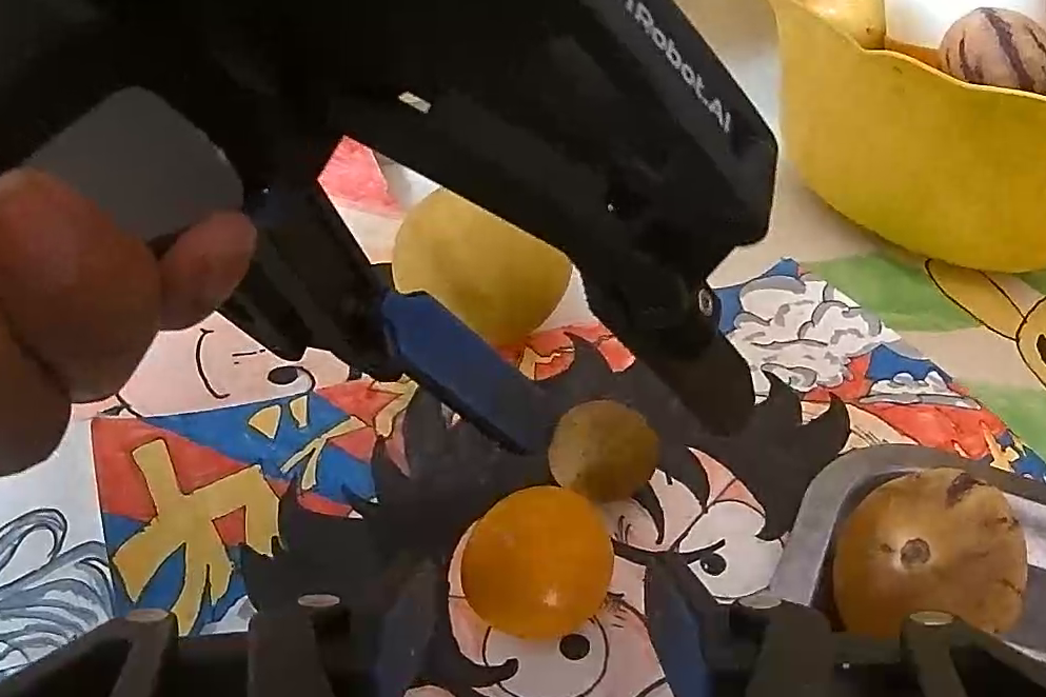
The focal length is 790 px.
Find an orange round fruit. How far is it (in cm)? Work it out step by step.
Location: (539, 555)
Endpoints: (536, 486), (536, 639)
Span in the image = 639 - 486 = 153 px
Real span ≈ 3.4 cm
Depth = focal length × real span / span in the image = 790 × 3.4 / 153 = 17.6 cm
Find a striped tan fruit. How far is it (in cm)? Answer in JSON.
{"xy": [990, 46], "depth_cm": 23.2}
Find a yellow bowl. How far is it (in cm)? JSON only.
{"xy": [995, 179], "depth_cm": 26.6}
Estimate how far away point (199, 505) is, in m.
0.19
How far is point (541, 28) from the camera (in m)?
0.09
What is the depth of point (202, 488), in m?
0.20
